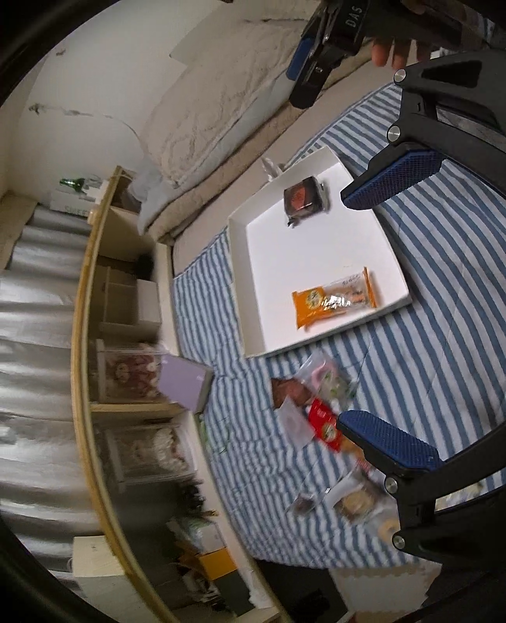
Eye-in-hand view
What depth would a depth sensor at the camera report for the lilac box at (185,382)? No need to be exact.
53cm.

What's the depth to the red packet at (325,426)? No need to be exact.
33cm.

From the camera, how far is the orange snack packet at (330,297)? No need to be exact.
36cm.

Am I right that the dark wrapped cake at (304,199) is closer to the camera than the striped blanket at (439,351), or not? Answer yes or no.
No.

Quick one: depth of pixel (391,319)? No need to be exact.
32cm.

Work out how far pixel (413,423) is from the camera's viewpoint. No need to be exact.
26cm.

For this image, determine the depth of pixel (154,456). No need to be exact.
47cm.

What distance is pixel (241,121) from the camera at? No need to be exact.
54cm.

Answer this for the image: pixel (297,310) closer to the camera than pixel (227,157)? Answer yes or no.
Yes.

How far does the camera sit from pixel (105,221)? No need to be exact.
72cm.

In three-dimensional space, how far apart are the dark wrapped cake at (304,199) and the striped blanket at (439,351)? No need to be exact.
33cm.

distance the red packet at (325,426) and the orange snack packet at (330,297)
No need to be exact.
19cm.

